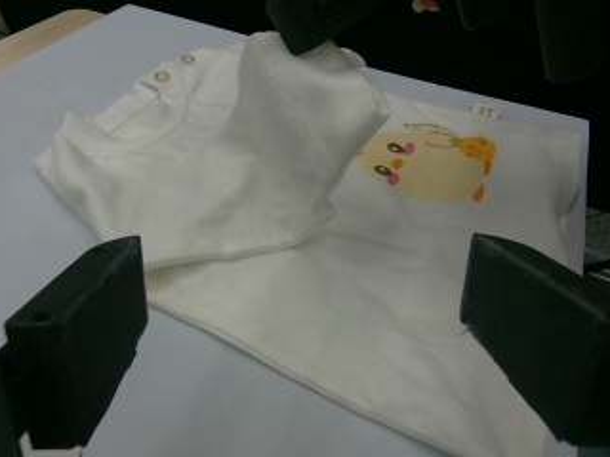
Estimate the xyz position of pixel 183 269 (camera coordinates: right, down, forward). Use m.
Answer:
(-0.070, 0.024, 0.233)

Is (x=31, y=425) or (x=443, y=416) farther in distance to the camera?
(x=443, y=416)

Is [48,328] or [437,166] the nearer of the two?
[48,328]

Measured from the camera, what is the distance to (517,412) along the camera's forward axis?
0.664 feet

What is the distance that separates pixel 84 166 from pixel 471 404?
267 millimetres

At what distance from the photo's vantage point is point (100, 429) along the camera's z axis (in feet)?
0.58

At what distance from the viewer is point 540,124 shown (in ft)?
1.20

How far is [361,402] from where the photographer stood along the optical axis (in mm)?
196

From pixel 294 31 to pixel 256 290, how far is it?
134mm

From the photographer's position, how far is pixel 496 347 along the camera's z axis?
0.303 feet

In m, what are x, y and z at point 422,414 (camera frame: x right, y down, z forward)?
(0.053, 0.085, 0.193)

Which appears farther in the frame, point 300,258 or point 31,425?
point 300,258

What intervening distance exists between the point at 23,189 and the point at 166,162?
3.90 inches

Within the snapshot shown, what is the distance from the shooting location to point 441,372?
0.684 ft

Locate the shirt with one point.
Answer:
[269,172]

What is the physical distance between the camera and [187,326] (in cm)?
21.7

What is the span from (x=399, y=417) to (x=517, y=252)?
0.13 m

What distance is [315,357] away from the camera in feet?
0.69
